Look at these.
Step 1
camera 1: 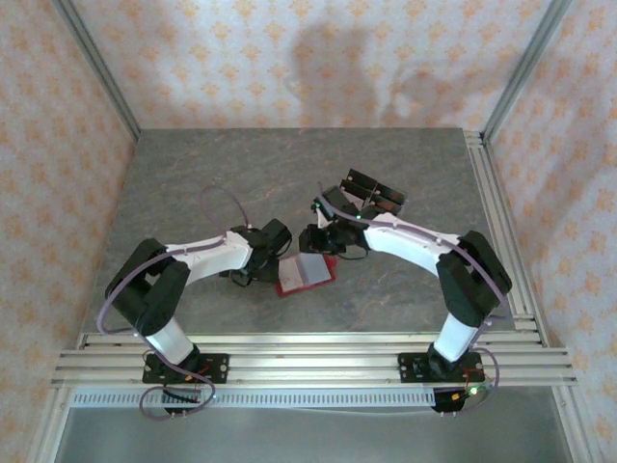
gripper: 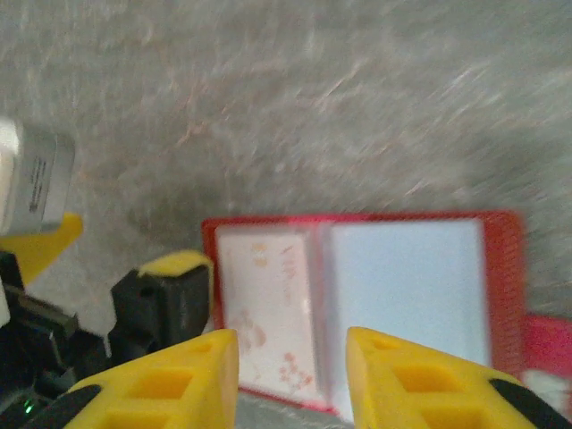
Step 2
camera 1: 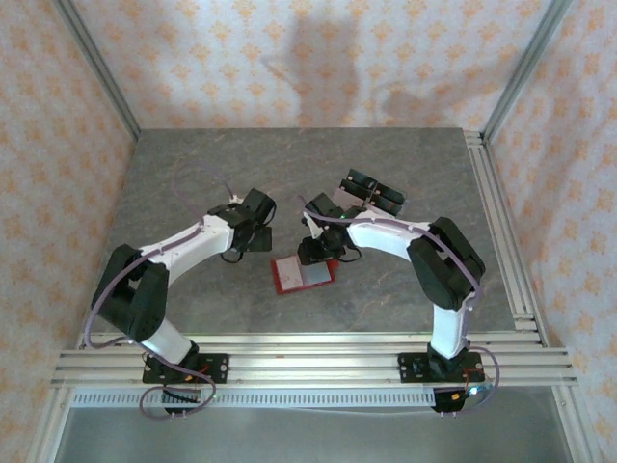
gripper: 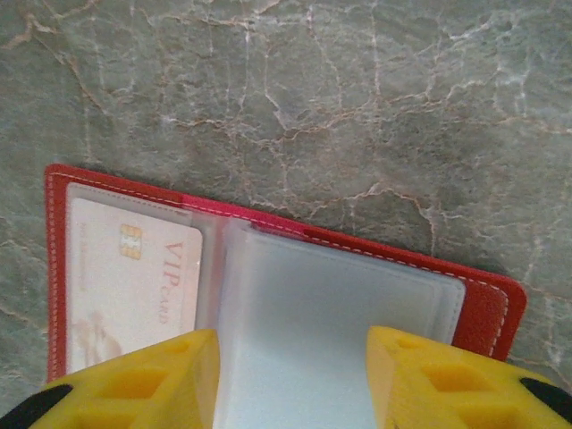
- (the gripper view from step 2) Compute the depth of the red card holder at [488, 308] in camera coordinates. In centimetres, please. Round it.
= 9
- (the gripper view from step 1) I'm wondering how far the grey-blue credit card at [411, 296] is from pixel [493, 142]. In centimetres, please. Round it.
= 7
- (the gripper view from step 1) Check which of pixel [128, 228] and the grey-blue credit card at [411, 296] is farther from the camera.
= pixel [128, 228]
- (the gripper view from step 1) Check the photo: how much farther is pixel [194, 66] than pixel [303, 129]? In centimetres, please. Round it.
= 3
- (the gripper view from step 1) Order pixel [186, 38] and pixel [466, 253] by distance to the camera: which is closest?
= pixel [466, 253]
